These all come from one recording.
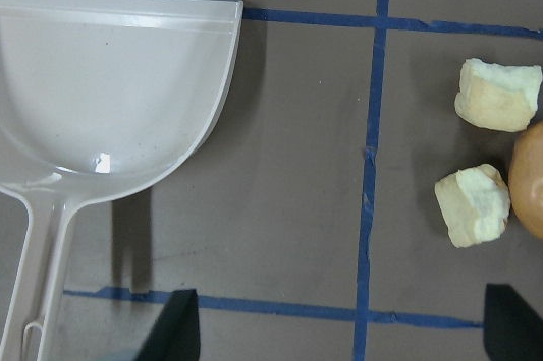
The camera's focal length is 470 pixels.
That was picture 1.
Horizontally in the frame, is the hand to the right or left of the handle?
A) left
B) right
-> B
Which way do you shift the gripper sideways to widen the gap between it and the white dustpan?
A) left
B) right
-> B
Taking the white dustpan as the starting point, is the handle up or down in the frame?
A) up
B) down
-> B
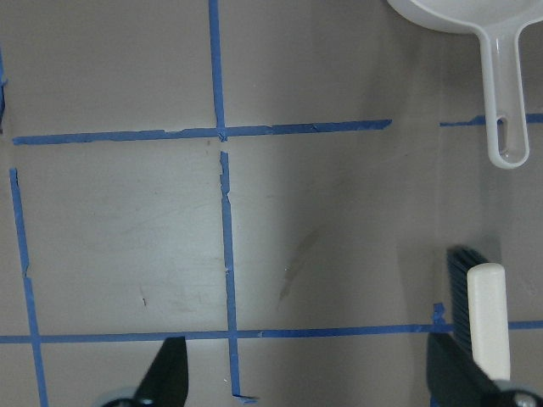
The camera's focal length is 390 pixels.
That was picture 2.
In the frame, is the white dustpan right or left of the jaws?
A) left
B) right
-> B
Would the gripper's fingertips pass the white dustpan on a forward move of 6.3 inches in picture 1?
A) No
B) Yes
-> A
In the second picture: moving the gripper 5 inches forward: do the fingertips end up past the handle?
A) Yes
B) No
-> B
